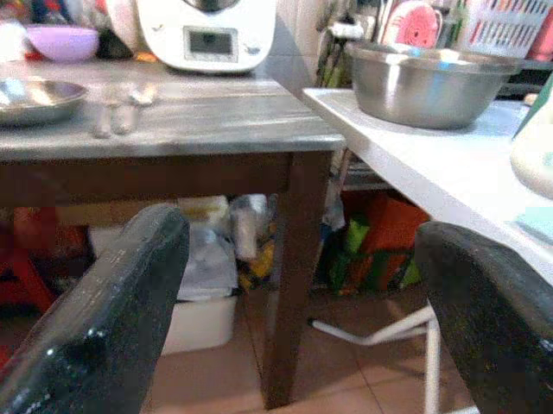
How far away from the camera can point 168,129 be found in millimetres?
454

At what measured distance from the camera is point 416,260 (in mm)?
103

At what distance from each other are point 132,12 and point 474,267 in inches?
40.90

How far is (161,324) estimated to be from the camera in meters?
0.079

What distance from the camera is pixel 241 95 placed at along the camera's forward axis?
2.115ft

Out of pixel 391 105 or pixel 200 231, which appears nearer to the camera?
pixel 391 105

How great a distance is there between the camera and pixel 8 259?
77.6cm

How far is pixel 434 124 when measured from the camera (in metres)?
0.559

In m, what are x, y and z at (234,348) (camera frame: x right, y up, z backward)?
(-0.136, -0.411, -1.017)

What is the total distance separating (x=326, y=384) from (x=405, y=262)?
446 millimetres

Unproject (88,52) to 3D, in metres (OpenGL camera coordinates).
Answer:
(-0.439, 0.351, -0.795)

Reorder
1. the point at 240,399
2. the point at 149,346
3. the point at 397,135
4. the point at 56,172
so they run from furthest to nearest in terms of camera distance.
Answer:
the point at 240,399 → the point at 397,135 → the point at 56,172 → the point at 149,346

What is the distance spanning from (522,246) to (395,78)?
1.095ft

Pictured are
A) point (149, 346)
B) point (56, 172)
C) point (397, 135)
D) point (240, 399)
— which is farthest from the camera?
point (240, 399)

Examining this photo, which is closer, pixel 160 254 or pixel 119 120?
pixel 160 254

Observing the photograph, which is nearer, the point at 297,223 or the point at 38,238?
the point at 297,223

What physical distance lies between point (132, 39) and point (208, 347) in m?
0.862

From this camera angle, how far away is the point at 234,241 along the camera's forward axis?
1.016 m

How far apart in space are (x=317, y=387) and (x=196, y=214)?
589mm

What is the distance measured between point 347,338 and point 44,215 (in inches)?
35.03

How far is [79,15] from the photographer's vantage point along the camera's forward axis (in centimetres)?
87.5

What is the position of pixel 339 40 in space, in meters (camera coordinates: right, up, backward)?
(0.148, 0.427, -0.902)

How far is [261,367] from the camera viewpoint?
0.967m
